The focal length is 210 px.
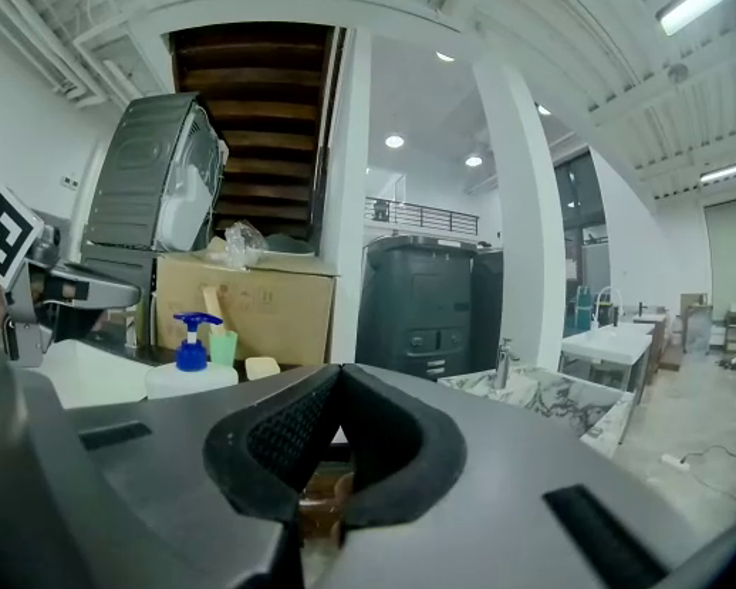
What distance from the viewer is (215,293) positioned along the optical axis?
469 mm

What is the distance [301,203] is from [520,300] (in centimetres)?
217.3

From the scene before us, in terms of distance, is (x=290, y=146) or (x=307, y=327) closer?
(x=307, y=327)

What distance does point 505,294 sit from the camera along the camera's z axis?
1.01 metres

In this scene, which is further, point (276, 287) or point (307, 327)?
point (307, 327)

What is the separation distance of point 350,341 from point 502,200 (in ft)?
3.40

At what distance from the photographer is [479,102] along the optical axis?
236.0cm

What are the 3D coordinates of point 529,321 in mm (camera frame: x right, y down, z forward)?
(726, 140, 878)

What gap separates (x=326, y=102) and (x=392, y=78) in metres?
1.40

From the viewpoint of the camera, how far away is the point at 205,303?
482 mm

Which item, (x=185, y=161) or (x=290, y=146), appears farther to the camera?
(x=290, y=146)

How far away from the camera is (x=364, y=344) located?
1111 mm

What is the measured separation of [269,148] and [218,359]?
189.7cm

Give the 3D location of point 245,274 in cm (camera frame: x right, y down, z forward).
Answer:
(-31.3, -4.4, 49.3)

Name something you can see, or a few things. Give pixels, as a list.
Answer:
- bottle (189, 361)

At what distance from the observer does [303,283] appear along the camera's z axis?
542 mm

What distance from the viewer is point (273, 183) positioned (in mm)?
1934

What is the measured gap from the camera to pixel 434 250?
0.99 meters
